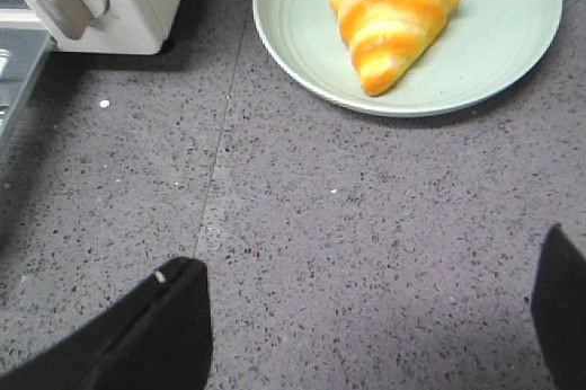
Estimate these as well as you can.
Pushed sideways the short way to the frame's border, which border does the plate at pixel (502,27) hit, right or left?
right
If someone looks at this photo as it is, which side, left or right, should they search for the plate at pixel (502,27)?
right
